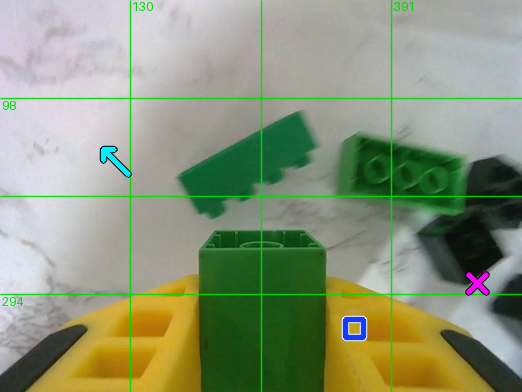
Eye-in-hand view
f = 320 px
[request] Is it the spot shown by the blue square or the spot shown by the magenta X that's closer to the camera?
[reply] the spot shown by the blue square
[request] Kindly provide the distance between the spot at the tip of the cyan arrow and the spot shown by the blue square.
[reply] 5.8 inches
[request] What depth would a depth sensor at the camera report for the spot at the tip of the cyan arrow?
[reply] 6.4 inches
